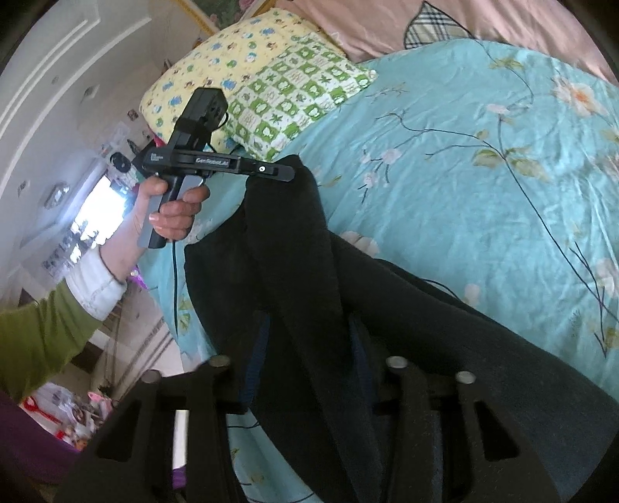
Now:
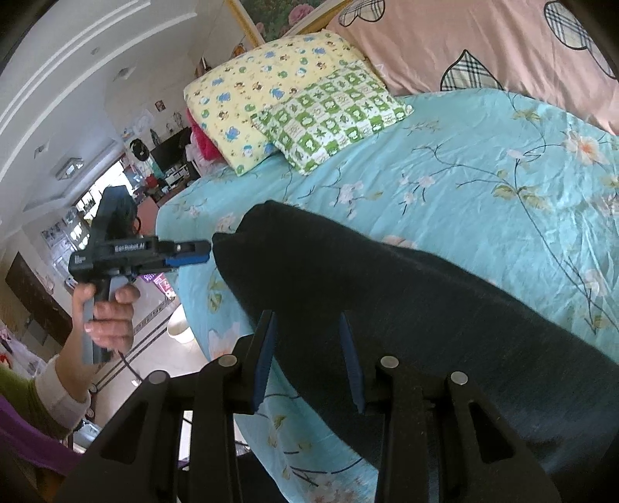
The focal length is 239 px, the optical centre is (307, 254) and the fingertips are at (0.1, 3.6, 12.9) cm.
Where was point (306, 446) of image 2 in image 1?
[258, 478]
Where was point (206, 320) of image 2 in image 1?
[179, 341]
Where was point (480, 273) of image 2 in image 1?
[456, 278]
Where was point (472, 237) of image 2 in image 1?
[446, 227]
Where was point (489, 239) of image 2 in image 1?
[469, 227]
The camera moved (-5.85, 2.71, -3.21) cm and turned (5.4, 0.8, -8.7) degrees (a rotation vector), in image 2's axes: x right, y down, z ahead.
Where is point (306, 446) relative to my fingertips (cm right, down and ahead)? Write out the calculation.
Same point in image 1: (258, 478)
Lens distortion: too large to triangulate
Depth by eye ~ 12.7 cm
Right of the camera ~ -0.1 cm
Down from the camera ~ 13.4 cm
From the fingertips = (right, down, depth) - fingertips = (-0.1, 13.4, 12.7) - (0.1, 3.6, 12.9) = (-0.2, 9.8, -0.2) cm
Would the fingertips close on that exact spot? no
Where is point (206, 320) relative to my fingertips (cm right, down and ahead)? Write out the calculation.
Same point in image 1: (179, 341)
Lens distortion: too large to triangulate
Depth by eye ~ 29.4 cm
Right of the camera ~ -13.6 cm
Down from the camera ~ 8.8 cm
From the fingertips = (right, down, depth) - fingertips = (-13.6, 8.8, 29.4) - (0.1, 3.6, 12.9) = (-13.7, 5.2, 16.5) cm
Would the fingertips close on that exact spot? no
